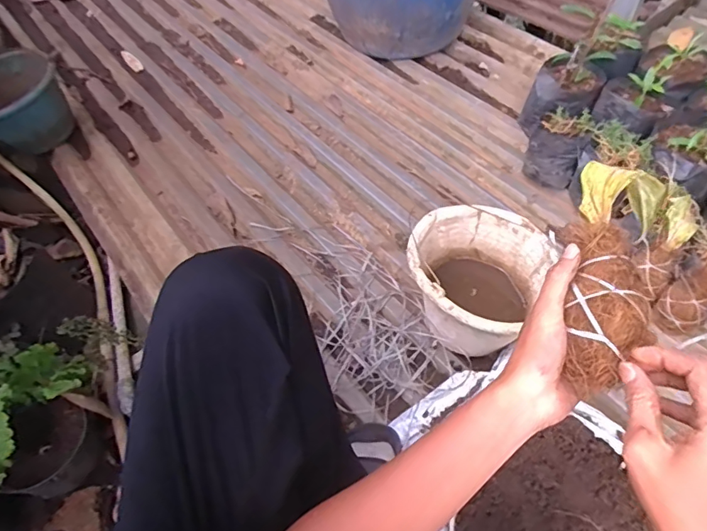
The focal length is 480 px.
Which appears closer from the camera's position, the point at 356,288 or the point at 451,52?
the point at 356,288

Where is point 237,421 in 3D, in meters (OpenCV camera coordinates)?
(-0.099, 0.133, 0.415)

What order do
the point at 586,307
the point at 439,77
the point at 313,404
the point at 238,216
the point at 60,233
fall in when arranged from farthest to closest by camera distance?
the point at 439,77 > the point at 60,233 > the point at 238,216 > the point at 313,404 > the point at 586,307

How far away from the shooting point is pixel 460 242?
0.849 metres

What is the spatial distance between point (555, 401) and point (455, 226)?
0.484 m

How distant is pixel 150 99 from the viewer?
1303 millimetres

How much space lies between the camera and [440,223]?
0.820 meters

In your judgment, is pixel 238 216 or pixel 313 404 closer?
pixel 313 404

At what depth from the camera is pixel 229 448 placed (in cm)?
41.2

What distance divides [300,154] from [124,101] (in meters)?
0.524

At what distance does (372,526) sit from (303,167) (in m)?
0.869

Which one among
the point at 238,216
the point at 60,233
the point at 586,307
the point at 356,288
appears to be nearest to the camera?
the point at 586,307

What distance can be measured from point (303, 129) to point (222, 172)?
0.227 m

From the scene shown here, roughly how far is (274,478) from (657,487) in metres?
0.289

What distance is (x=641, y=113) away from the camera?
92.6cm

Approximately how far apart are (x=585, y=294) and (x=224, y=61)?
1.299m

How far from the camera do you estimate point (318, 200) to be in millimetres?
1058

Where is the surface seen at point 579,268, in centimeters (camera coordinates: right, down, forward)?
(18.5, 0.3, 38.7)

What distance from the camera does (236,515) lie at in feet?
1.336

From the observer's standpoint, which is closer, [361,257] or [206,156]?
[361,257]

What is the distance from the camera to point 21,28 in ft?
4.989

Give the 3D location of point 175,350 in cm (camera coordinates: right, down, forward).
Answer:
(-14.5, 7.0, 40.0)

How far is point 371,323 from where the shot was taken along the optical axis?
851 millimetres
